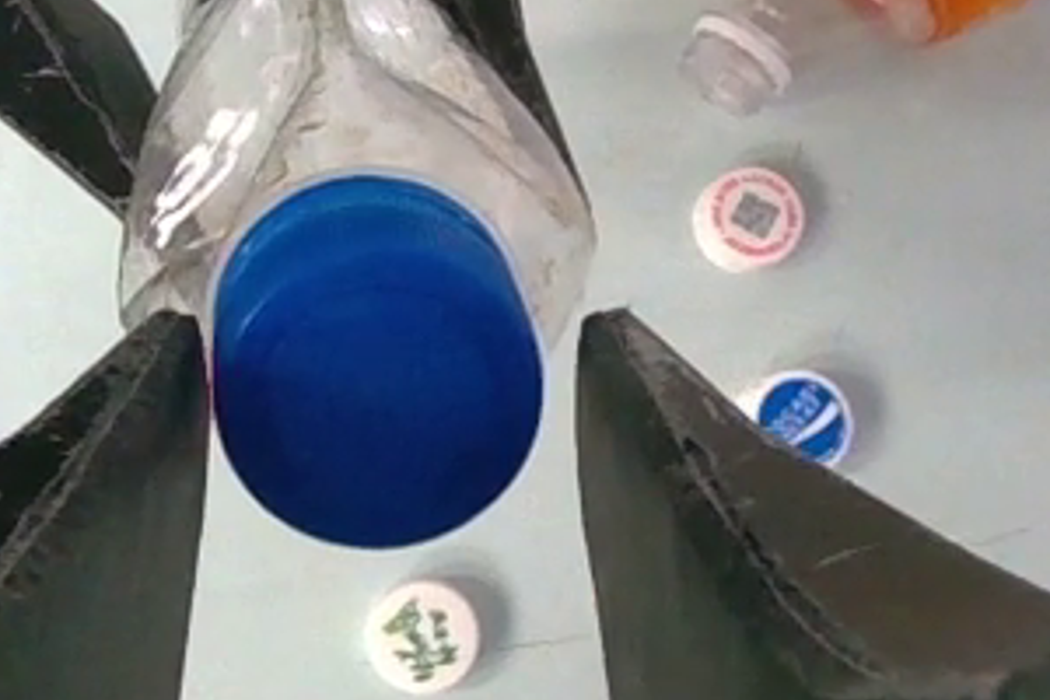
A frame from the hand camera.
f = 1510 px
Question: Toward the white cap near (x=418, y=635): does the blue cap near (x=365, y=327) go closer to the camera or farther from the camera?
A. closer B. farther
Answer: B.

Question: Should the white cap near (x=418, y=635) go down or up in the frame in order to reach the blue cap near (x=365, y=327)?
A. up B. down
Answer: A.

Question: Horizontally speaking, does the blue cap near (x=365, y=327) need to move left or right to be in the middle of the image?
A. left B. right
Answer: B.

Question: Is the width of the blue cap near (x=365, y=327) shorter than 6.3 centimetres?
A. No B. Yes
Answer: B.

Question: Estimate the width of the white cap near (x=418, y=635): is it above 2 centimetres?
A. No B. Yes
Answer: B.

